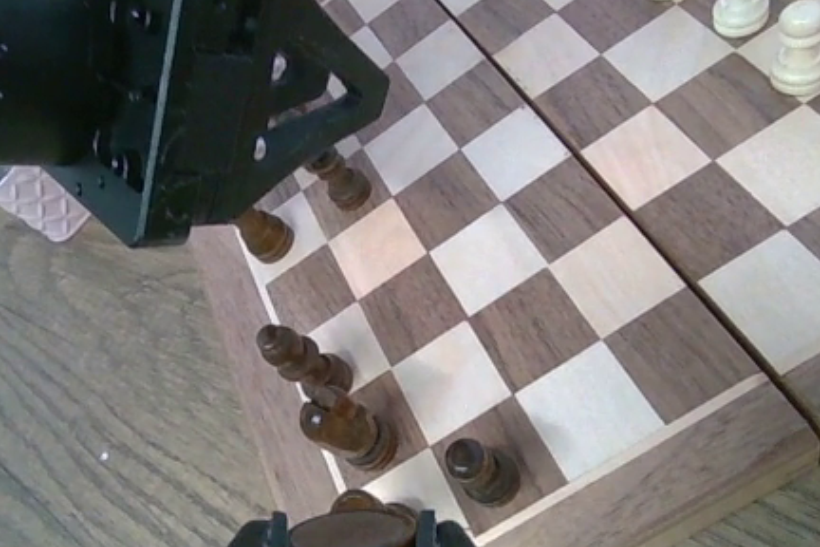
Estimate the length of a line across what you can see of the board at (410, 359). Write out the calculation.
True size ~ 14.3 cm
Edge pixels: (272, 481), (605, 190)
Size in the image = sqrt((605 - 272)**2 + (481 - 190)**2) = 442 px
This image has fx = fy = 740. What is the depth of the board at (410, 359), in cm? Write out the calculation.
Depth = focal length * true size / size in the image = 740 * 14.3 / 442 = 23.9 cm
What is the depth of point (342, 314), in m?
0.262
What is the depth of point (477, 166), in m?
0.262
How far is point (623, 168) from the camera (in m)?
0.235
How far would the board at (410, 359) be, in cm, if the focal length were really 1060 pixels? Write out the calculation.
Depth = focal length * true size / size in the image = 1060 * 14.3 / 442 = 34.3 cm
